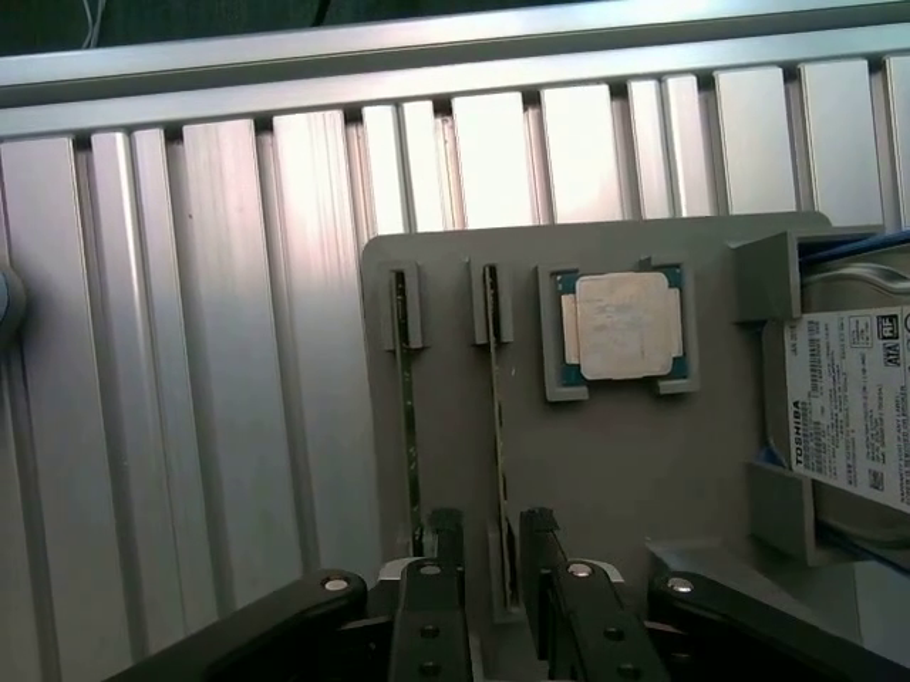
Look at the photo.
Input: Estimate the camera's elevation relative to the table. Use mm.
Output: 246 millimetres.
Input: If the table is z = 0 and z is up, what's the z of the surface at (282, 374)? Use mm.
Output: 0 millimetres.
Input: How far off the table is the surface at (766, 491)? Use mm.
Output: 21 millimetres.
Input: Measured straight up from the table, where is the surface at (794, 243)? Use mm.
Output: 45 millimetres.
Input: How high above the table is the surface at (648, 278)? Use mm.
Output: 22 millimetres.
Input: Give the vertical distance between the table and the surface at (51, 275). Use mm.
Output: 0 millimetres.
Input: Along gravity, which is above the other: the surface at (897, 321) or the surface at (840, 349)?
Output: The surface at (897, 321).
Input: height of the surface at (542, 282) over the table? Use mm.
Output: 18 millimetres.
